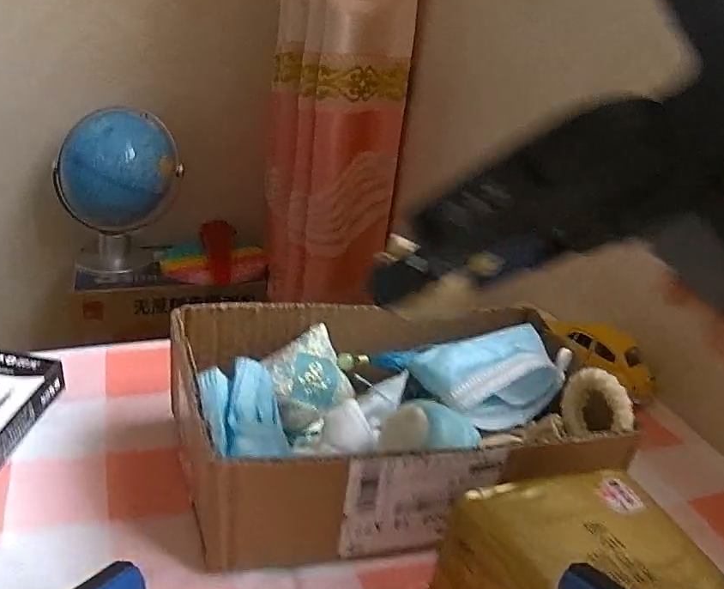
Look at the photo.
What distance is the pale patterned pouch from the camera at, in centimetres? No need to be exact. Tell me briefly. -> Looks like 35 centimetres.
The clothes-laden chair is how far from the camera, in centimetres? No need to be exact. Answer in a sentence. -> There isn't a clothes-laden chair in this view.
How much distance separates the camera from the spot at pixel (x=654, y=304), in centimetres? No need to be exact. Answer in a sentence. -> I'd say 49 centimetres.
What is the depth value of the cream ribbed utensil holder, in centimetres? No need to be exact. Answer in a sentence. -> I don't see a cream ribbed utensil holder.
